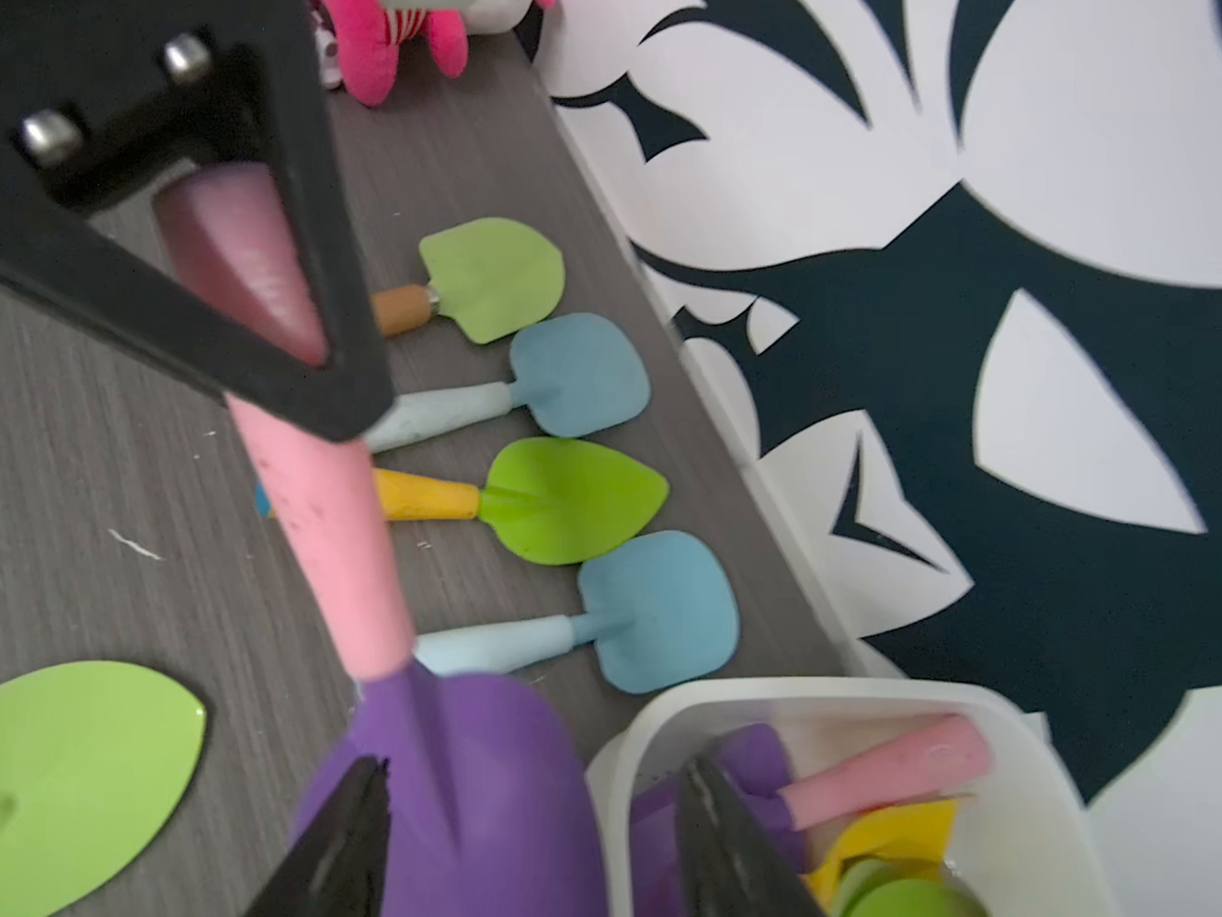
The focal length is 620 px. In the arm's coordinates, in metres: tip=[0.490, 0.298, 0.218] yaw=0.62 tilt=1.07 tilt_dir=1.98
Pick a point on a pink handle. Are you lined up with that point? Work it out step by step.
Pink handle: pixel (940, 758)
Where the gripper would land if lowered vertically: (448, 806)
Offset right in the picture ≈ 0.246 m
Offset up in the picture ≈ 0.027 m
Picture right, in the arm's axes = (cos(yaw), sin(yaw)) = (cos(0.62), sin(0.62)) = (0.814, 0.581)
Picture up, in the arm's axes = (-sin(yaw), cos(yaw)) = (-0.581, 0.814)
Move = offset right × picture right + offset up × picture up = 0.246 × (0.814, 0.581) + 0.027 × (-0.581, 0.814) = (0.185, 0.165) m
Goal = tip + move = (0.490, 0.298) + (0.185, 0.165) = (0.675, 0.463) m
Length of the move = √(0.185² + 0.165²) = 0.248 m
Lined up (within 0.02 m)? 0.248 ≥ 0.02, so no
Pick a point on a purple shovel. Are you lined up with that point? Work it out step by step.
Purple shovel: pixel (456, 819)
Where the gripper would land if lowered vertically: (448, 806)
Offset right in the picture ≈ 0.003 m
Offset up in the picture ≈ -0.003 m
Picture right, in the arm's axes = (cos(yaw), sin(yaw)) = (cos(0.62), sin(0.62)) = (0.814, 0.581)
Picture up, in the arm's axes = (-sin(yaw), cos(yaw)) = (-0.581, 0.814)
Move = offset right × picture right + offset up × picture up = 0.003 × (0.814, 0.581) + (-0.003) × (-0.581, 0.814) = (0.004, -0.001) m
Goal = tip + move = (0.490, 0.298) + (0.004, -0.001) = (0.494, 0.297) m
Length of the move = √(0.004² + (-0.001)²) = 0.004 m
Lined up (within 0.02 m)? 0.004 < 0.02, so yes
